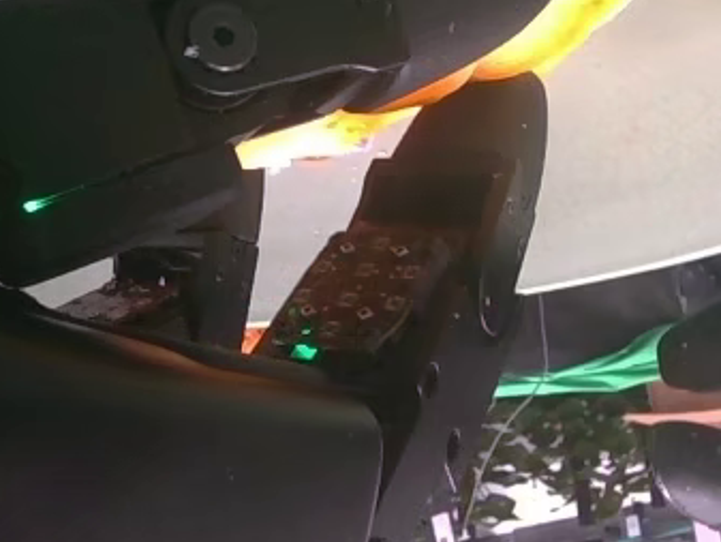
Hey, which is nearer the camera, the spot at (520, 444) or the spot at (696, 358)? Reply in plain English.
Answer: the spot at (696, 358)
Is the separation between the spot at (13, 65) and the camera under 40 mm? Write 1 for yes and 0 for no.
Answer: 0
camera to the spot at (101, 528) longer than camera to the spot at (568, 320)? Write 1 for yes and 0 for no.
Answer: 0
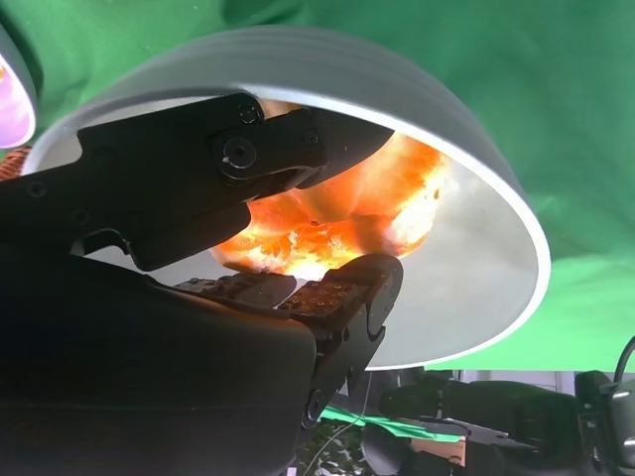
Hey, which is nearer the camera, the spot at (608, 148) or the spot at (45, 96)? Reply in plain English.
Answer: the spot at (608, 148)
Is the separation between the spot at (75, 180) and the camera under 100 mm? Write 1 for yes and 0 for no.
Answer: 1
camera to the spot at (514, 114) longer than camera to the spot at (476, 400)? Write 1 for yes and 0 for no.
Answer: 0
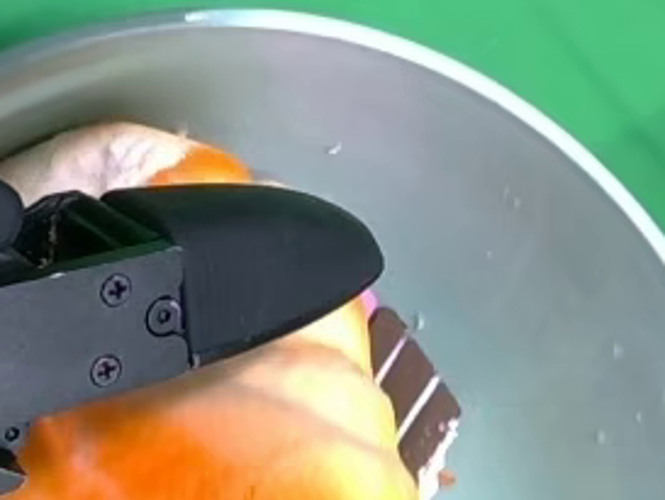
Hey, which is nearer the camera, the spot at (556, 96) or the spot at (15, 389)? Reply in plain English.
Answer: the spot at (15, 389)
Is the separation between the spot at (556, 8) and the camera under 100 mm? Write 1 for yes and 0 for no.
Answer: 0
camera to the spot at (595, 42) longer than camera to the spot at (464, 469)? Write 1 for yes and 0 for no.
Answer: 1
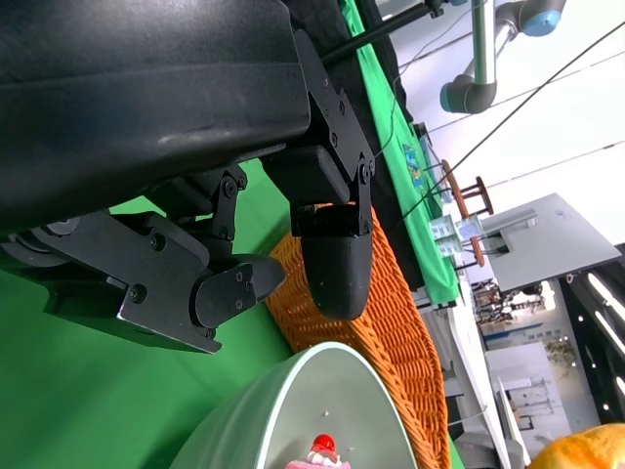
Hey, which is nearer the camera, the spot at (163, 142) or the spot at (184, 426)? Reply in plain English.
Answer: the spot at (163, 142)
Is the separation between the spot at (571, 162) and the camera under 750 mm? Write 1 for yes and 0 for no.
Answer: 0
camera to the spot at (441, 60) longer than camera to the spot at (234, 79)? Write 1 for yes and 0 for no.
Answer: 1
